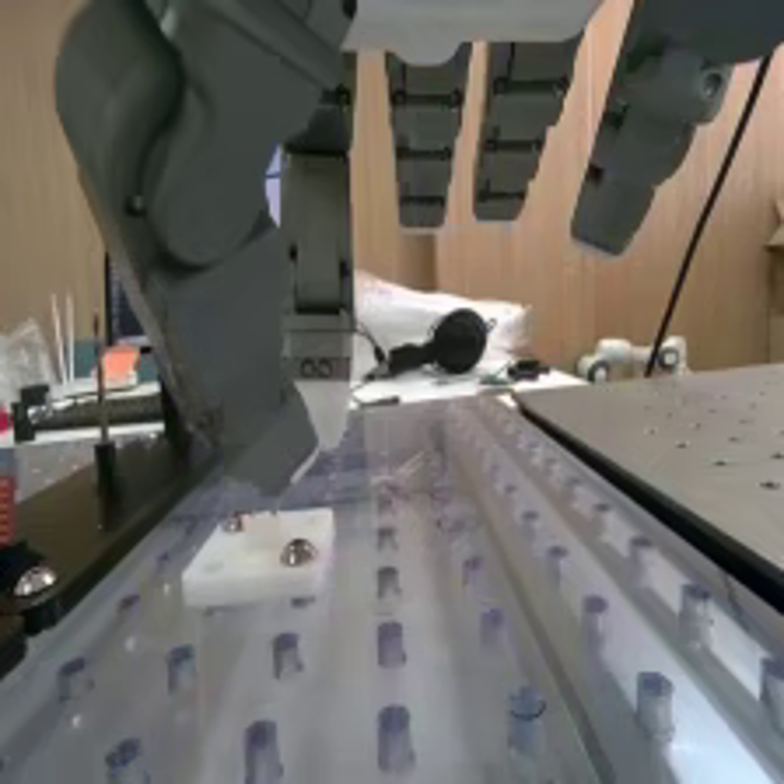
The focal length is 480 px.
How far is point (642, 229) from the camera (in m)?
2.697
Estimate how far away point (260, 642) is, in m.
0.115
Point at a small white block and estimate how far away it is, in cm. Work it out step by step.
Position in the image: (229, 568)
Opposite edges: (191, 563), (331, 553)
Span in pixels = √((331 - 191)² + (563 - 553)²) = 140 px
Actual span ≈ 4.0 cm
Distance = focal length · actual span / span in pixels = 480 · 4.0 / 140 = 13.7 cm
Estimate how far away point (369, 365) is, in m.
1.177
